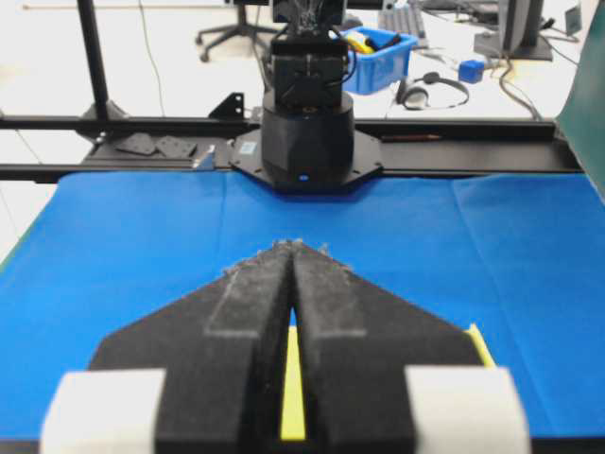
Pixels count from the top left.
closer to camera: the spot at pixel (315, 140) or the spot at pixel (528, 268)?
spot at pixel (528, 268)

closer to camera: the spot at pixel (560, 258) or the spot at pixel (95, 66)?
spot at pixel (560, 258)

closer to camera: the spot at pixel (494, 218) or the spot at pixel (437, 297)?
spot at pixel (437, 297)

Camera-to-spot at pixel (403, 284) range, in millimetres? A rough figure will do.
651

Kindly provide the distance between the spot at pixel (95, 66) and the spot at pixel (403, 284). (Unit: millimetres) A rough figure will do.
642

